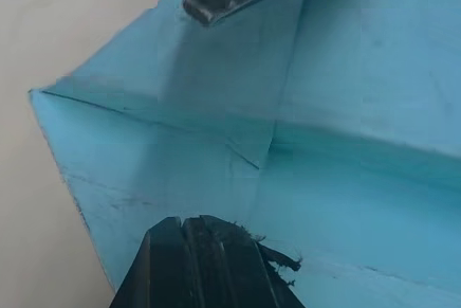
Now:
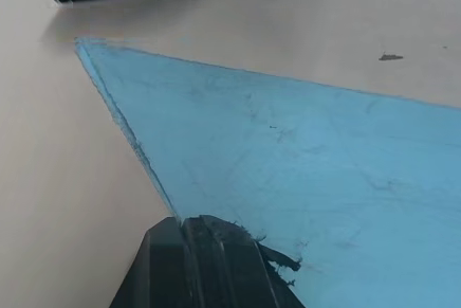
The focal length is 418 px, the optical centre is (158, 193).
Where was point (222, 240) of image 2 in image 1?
on the gripper
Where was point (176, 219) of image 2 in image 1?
on the gripper
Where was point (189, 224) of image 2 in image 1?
on the gripper
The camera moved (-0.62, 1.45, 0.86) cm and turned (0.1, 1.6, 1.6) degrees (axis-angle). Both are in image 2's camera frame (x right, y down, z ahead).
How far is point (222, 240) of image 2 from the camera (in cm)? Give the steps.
Same point in image 1: it moves with the camera, so can't triangulate
Depth ≈ 7.4 cm
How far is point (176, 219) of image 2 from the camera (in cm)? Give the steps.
Same point in image 1: it moves with the camera, so can't triangulate
Depth ≈ 8.5 cm
